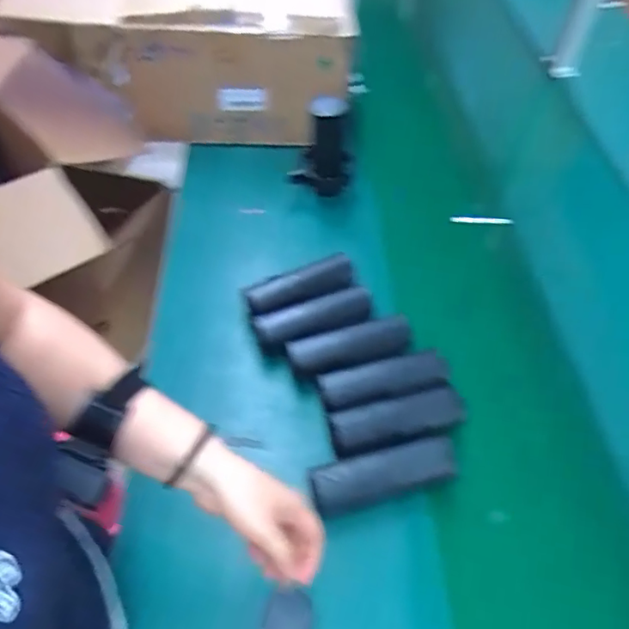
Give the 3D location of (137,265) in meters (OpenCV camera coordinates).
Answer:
(-0.544, -0.152, 1.692)

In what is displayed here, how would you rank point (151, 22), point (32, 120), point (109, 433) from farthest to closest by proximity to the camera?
point (32, 120) → point (151, 22) → point (109, 433)

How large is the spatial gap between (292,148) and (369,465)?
2.139 ft

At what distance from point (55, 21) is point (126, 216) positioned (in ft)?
1.82

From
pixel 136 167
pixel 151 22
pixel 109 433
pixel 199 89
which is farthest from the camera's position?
pixel 136 167

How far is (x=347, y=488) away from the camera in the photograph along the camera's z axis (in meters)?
0.59

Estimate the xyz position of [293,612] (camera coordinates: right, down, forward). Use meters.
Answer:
(-0.021, 0.303, 0.558)

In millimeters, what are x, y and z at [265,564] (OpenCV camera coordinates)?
(-41, 214, 469)

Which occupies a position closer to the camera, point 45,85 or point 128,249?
point 45,85

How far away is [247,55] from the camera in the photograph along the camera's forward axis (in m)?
0.92

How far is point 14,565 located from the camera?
247 millimetres

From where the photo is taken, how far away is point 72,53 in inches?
64.16

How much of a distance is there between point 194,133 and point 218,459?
804 mm

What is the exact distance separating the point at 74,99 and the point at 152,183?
0.39 metres

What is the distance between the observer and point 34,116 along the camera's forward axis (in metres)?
1.20

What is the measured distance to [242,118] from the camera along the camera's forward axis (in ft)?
3.34

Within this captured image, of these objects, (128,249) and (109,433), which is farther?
(128,249)

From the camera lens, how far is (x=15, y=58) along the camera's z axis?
124.6cm

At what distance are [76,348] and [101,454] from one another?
0.289 feet

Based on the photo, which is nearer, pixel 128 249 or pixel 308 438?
pixel 308 438

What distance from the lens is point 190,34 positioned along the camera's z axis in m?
0.92

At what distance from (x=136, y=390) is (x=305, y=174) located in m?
0.57

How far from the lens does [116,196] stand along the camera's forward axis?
1.63 metres
